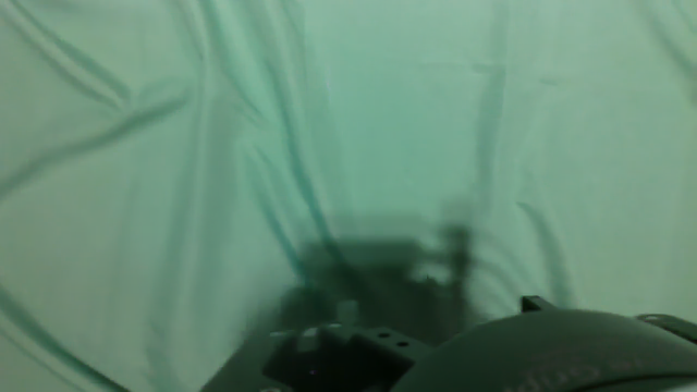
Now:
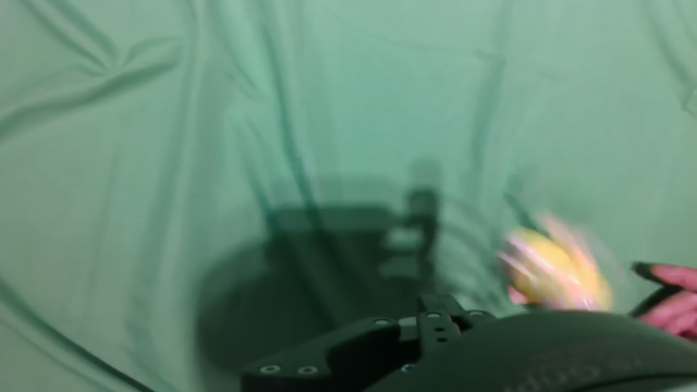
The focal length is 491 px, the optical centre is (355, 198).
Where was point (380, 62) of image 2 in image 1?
[381, 81]
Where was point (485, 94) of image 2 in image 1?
[487, 104]
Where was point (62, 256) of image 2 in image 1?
[86, 289]
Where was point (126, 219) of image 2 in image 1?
[145, 250]
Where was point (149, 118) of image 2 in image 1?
[163, 151]
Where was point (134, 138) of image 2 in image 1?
[149, 171]
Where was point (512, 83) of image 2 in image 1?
[514, 91]
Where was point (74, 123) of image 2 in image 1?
[93, 161]
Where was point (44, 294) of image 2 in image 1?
[69, 328]
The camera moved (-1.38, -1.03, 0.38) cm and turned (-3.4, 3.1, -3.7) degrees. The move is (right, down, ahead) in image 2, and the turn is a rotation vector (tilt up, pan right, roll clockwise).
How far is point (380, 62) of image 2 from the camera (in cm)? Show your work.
In image 1: (381, 81)
Lens distortion: small
With the camera's turn undone = (381, 81) rotated by (3.4, -3.1, 3.7) degrees = (363, 51)
Shift in x = 363 - 380 = -17 px
Pixels from centre = 363 - 355 = 8 px
Depth = (focal length * move right - pixels from centre * move ahead) / shift = (491 * (-1.38) - 8 * 0.38) / (-17) = (-677.58 - 3.04) / (-17) = -680.62 / (-17) = 40.0 cm
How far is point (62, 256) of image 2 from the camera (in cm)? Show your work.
In image 1: (86, 289)
Lens distortion: small
With the camera's turn undone = (86, 289) rotated by (3.4, -3.1, 3.7) degrees = (48, 243)
Shift in x = 48 - 62 = -14 px
Pixels from centre = 48 - 355 = -307 px
Depth = (focal length * move right - pixels from centre * move ahead) / shift = (491 * (-1.38) - (-307) * 0.38) / (-14) = (-677.58 - (-116.66)) / (-14) = -560.92 / (-14) = 40.1 cm
